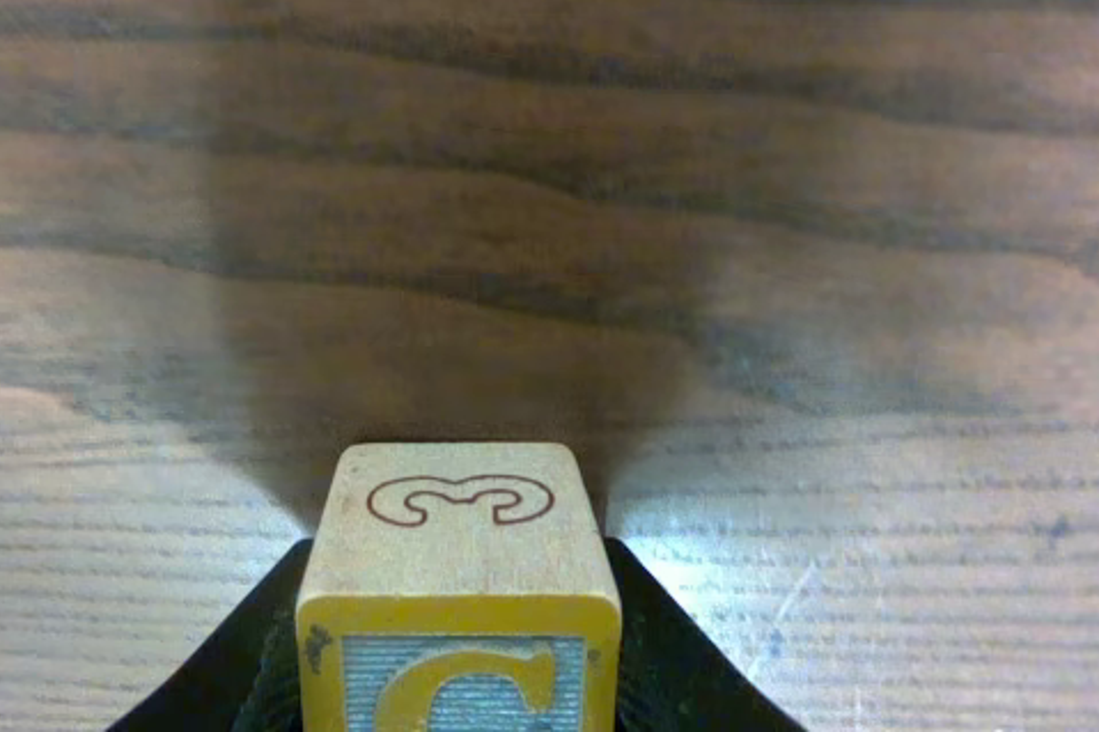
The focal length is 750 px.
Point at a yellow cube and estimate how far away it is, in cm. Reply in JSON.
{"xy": [457, 597], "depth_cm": 7.0}
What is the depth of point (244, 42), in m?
0.080
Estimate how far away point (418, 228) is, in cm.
8.6
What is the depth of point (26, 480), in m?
0.102
